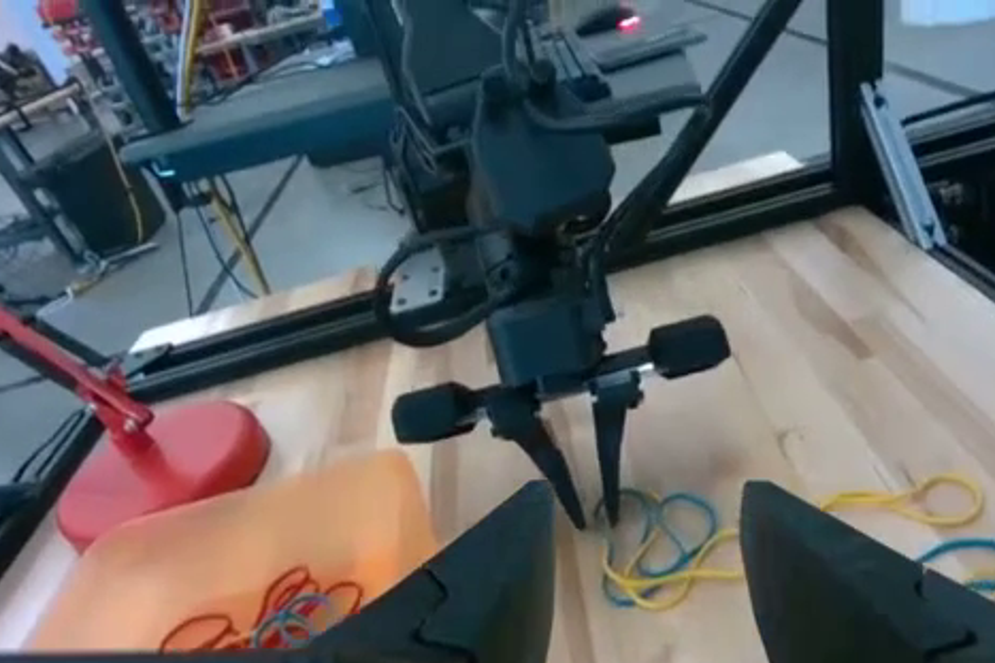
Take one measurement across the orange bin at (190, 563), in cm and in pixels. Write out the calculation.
Physical span ≈ 20.0 cm
Edges: (40, 621), (428, 510)
Span in pixels = √((428 - 40)² + (621 - 510)²) = 404 px
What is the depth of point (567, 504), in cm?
38.9
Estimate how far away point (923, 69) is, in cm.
309.5
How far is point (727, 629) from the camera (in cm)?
32.4
